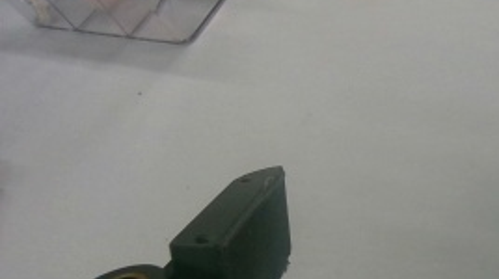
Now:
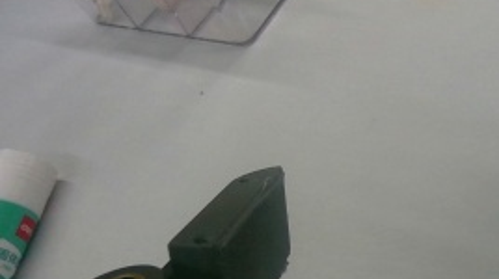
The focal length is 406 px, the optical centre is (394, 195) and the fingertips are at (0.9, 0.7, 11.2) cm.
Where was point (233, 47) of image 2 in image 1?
[173, 46]
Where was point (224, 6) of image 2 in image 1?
[163, 6]
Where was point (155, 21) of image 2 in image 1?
[94, 22]
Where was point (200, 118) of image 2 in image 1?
[138, 119]
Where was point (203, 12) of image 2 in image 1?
[143, 12]
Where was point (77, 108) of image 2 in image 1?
[12, 113]
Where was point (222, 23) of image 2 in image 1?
[162, 22]
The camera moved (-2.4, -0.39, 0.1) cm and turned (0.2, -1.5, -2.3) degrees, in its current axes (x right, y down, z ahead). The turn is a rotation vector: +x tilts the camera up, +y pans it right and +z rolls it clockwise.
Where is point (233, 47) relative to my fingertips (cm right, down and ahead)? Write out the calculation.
Match in image 1: (173, 46)
Lens distortion: small
Without the rotation = (173, 46) rotated by (-0.2, 1.5, 2.3) degrees = (193, 41)
Shift in x = 193 - 233 = -40 px
Pixels from centre = 193 - 394 = -201 px
Depth = (focal length * move right - pixels from centre * move ahead) / shift = (406 * (-2.4) - (-201) * 0.1) / (-40) = (-974.4 - (-20.1)) / (-40) = -954.3 / (-40) = 23.9 cm
Right of the camera = (x - centre x) * depth / focal length = (233 - 394) * 23.9 / 406 = -9.5 cm
Down from the camera = (y - centre y) * depth / focal length = (47 - 195) * 23.9 / 406 = -8.7 cm
From the fingertips = (right, down, depth) - fingertips = (-9.5, -8.7, 23.9) - (0.9, 0.7, 11.2) = (-10.4, -9.4, 12.7) cm
Between the fingers? no
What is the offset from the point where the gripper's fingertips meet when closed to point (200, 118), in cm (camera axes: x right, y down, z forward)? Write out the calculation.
Match in image 1: (138, 119)
Lens distortion: small
Without the rotation = (138, 119) rotated by (-0.2, 1.5, 2.3) degrees = (156, 112)
Shift in x = 156 - 200 = -44 px
Pixels from centre = 156 - 394 = -238 px
Depth = (focal length * move right - pixels from centre * move ahead) / shift = (406 * (-2.4) - (-238) * 0.1) / (-44) = (-974.4 - (-23.8)) / (-44) = -950.6 / (-44) = 21.6 cm
Right of the camera = (x - centre x) * depth / focal length = (200 - 394) * 21.6 / 406 = -10.3 cm
Down from the camera = (y - centre y) * depth / focal length = (118 - 195) * 21.6 / 406 = -4.1 cm
From the fingertips = (right, down, depth) - fingertips = (-10.3, -4.1, 21.6) - (0.9, 0.7, 11.2) = (-11.2, -4.8, 10.4) cm
Between the fingers? no
